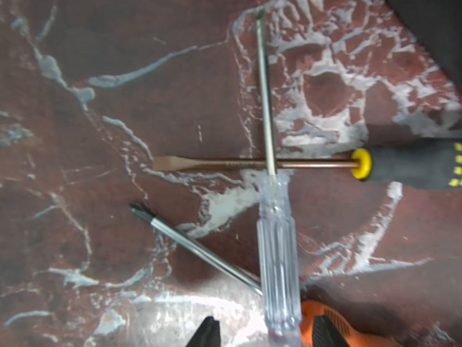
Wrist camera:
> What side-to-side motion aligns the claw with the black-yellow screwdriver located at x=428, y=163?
right by 7.7 centimeters
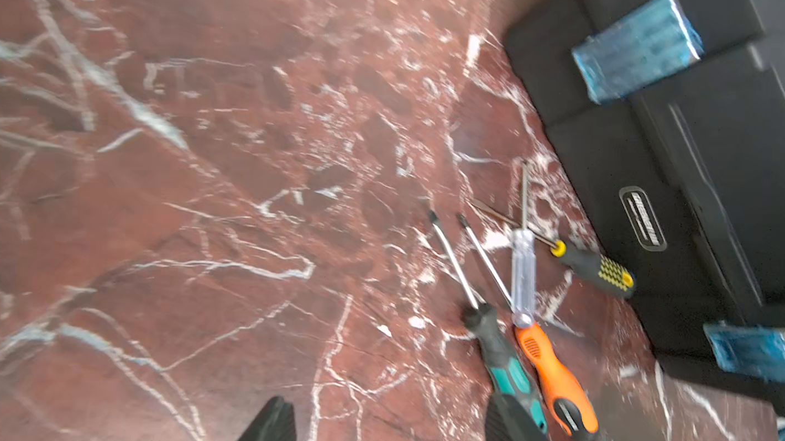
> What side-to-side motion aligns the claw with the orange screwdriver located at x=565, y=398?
right by 13.7 centimeters
